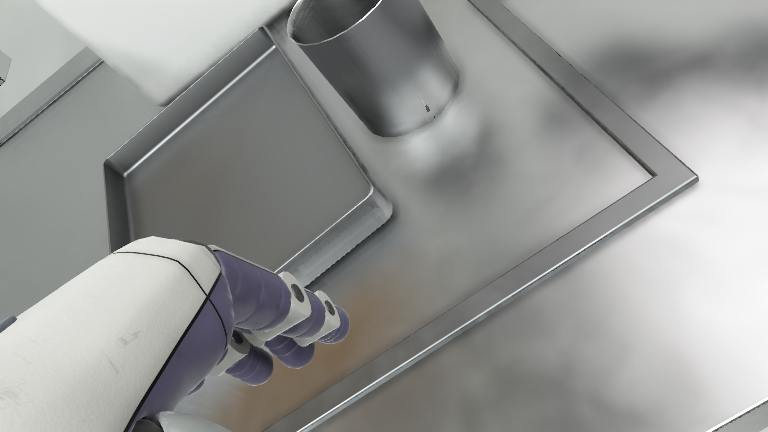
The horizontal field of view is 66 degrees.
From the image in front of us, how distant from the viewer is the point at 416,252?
0.44 meters

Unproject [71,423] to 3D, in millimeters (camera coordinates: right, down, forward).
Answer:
(-41, 27, 78)

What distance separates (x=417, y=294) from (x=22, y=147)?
89.0cm

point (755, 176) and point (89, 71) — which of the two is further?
point (89, 71)

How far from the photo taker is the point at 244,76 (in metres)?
0.72

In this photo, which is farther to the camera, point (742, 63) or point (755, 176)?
point (742, 63)

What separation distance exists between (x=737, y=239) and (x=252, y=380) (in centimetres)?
26.8

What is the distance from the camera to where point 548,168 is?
41.7 centimetres

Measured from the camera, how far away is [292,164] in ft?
1.88

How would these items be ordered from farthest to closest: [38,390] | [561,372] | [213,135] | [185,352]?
[213,135]
[561,372]
[185,352]
[38,390]

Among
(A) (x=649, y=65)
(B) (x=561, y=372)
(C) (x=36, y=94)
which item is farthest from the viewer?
(C) (x=36, y=94)

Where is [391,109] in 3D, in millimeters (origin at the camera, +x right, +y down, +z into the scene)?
(6, -88, 492)

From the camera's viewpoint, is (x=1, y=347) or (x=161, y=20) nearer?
(x=1, y=347)

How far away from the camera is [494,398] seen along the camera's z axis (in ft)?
1.14

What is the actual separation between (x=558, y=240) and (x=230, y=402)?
0.27 meters

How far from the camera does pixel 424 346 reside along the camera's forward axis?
0.39 m

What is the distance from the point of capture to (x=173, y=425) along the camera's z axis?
0.306 ft

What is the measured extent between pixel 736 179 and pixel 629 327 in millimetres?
108

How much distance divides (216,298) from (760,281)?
0.29 m

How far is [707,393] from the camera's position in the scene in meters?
0.29

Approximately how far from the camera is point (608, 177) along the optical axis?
1.274 ft

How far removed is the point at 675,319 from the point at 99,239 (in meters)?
0.62

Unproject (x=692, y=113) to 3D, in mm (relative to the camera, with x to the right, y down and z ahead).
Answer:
(198, -66, 382)
